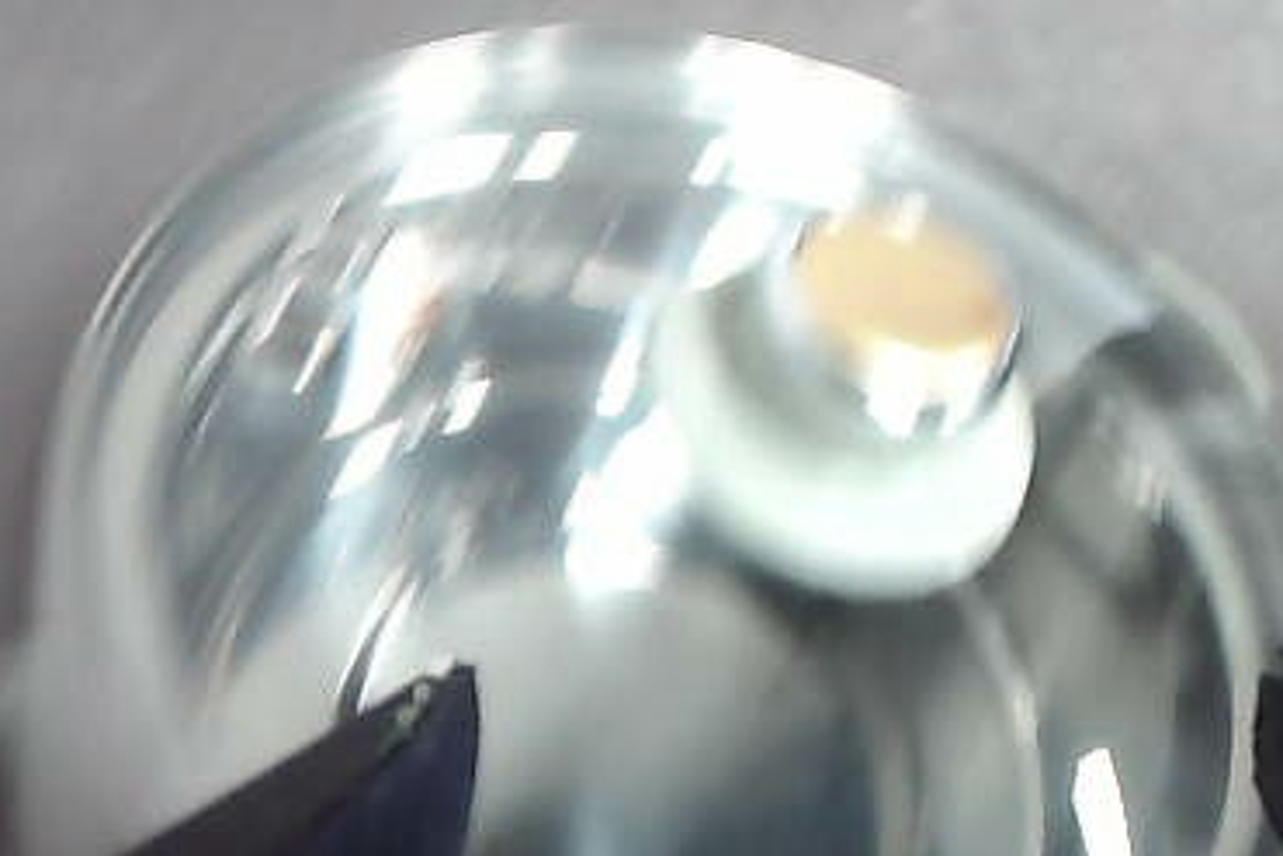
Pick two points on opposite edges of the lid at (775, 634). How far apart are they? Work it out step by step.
Real size ≈ 22.1 cm
Edges: (41, 577), (1258, 673)
Size in the image = √((1258 - 41)² + (673 - 577)²) = 1221 px
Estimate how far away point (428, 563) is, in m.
0.363
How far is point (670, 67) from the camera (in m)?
0.359
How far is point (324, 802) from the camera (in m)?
0.103
